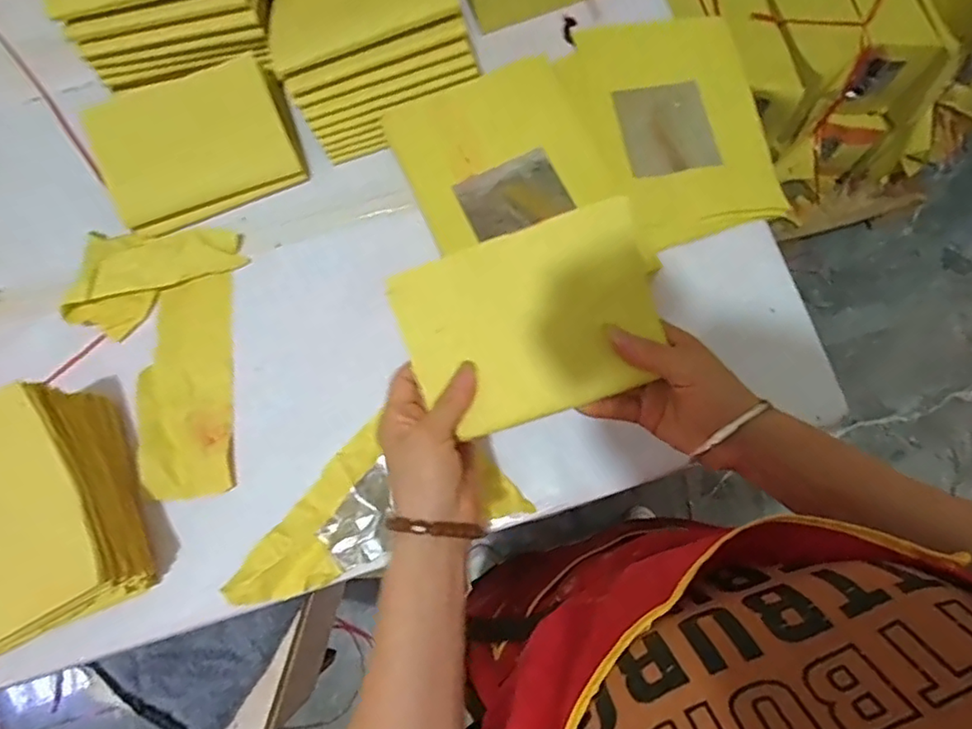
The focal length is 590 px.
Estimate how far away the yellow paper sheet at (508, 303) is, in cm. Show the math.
Opposite edges: (410, 365), (650, 281)
True span ≈ 16.1 cm
Apparent span = √((650 - 410)² + (365 - 281)²) = 254 px
Depth = focal length × true span / apparent span = 590 × 16.1 / 254 = 37.4 cm
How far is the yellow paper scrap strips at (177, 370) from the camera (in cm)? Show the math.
Opposite edges: (153, 236), (155, 500)
True span ≈ 22.5 cm
Apparent span = √((155 - 153)² + (500 - 236)²) = 264 px
Depth = focal length × true span / apparent span = 590 × 22.5 / 264 = 50.3 cm
